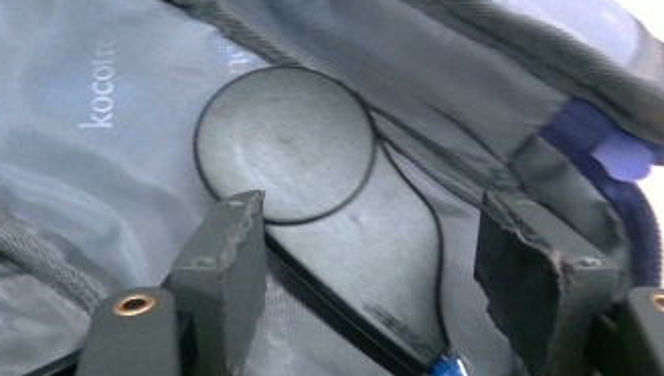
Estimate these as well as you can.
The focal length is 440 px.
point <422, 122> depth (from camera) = 13 cm
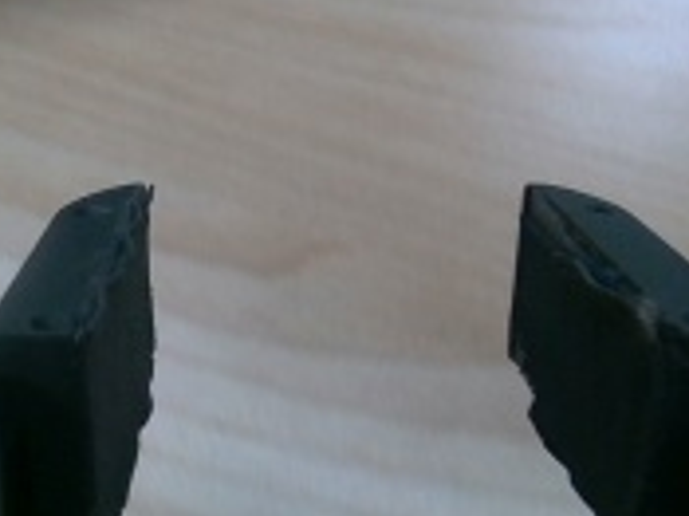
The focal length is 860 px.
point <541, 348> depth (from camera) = 10 cm
